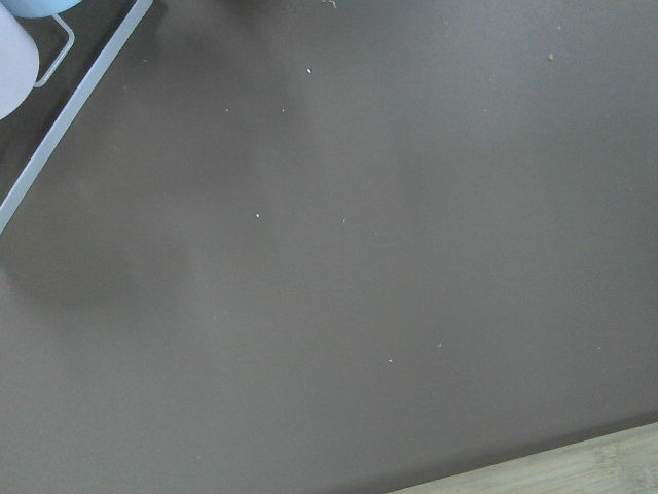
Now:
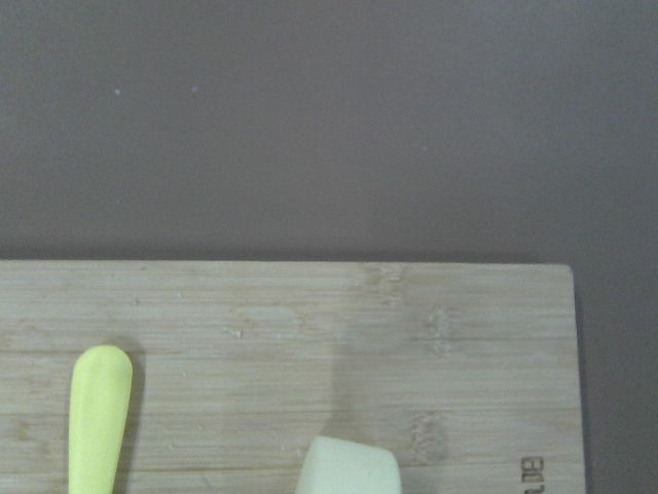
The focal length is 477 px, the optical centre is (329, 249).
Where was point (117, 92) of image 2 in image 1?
[394, 356]
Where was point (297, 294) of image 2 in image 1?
[561, 473]
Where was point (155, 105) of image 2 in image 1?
[422, 359]
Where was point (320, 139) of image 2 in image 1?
[532, 353]
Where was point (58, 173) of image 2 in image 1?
[374, 424]
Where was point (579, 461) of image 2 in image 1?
out of view
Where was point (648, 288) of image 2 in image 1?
out of view
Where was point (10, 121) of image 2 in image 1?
[332, 396]
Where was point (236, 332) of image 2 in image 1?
out of view
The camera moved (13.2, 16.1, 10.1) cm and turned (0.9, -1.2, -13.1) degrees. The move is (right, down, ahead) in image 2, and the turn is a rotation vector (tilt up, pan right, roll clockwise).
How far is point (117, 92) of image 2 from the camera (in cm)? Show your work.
Match in image 1: (394, 356)
Lens distortion: small
Without the rotation = (394, 356) rotated by (-0.9, 1.2, 13.1) degrees = (377, 377)
Shift in y = 377 − 92 = 285 px
Pixels from centre = 377 − 249 = 128 px
Depth = (focal length × move down − pixels from centre × move ahead) ÷ shift = (477 × 16.1 − 128 × 10.1) ÷ 285 = (7679.7 − 1292.8) ÷ 285 = 6386.9 ÷ 285 = 22.4 cm
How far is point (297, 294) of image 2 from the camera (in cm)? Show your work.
Match in image 1: (561, 473)
Lens distortion: small
Without the rotation = (561, 473) rotated by (-0.9, 1.2, 13.1) degrees = (516, 533)
Shift in y = 533 − 294 = 239 px
Pixels from centre = 533 − 249 = 284 px
Depth = (focal length × move down − pixels from centre × move ahead) ÷ shift = (477 × 16.1 − 284 × 10.1) ÷ 239 = (7679.7 − 2868.4) ÷ 239 = 4811.3 ÷ 239 = 20.1 cm
